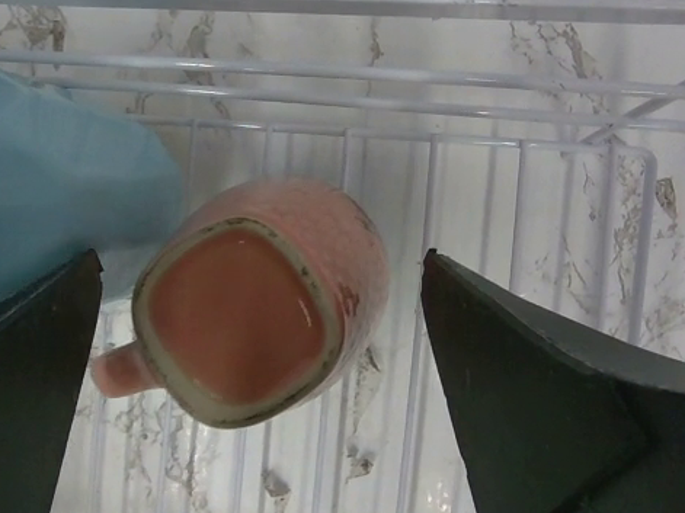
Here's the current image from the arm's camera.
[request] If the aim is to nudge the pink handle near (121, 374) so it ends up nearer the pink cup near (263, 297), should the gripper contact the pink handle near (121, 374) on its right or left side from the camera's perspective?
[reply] left
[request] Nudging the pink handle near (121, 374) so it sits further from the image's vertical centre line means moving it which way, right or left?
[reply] left
